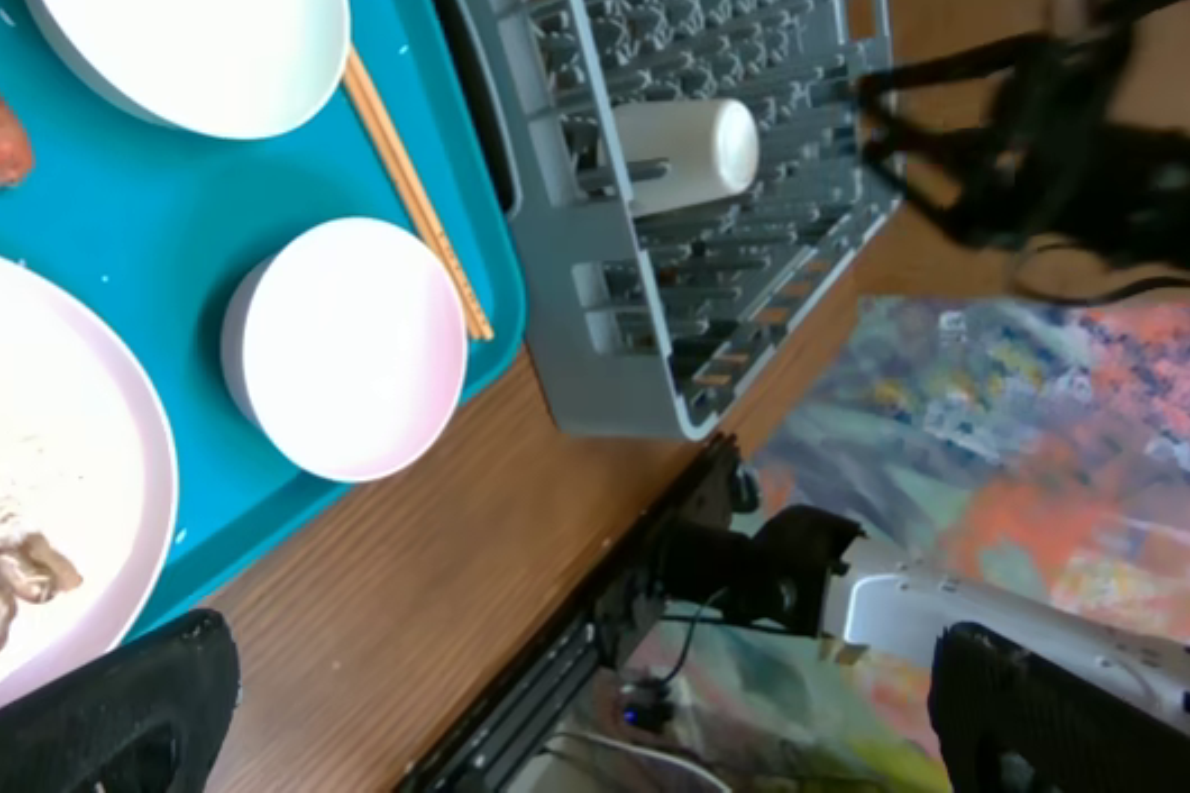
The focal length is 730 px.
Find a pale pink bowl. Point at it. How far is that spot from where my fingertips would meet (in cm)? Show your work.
Where the fingertips would meet: at (579, 649), depth ~ 9.5 cm
Pale pink bowl: at (346, 340), depth ~ 35.9 cm
Forward = object depth - fingertip depth = 35.9 - 9.5 = 26.4 cm
Right of the fingertips ~ -11.7 cm
Down from the fingertips ~ -5.9 cm
Distance = sqrt(forward**2 + right**2 + down**2) = sqrt(26.4**2 + (-11.7)**2 + (-5.9)**2) = 29.5 cm
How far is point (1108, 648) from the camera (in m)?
0.409
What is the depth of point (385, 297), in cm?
36.1
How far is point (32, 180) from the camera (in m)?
0.270
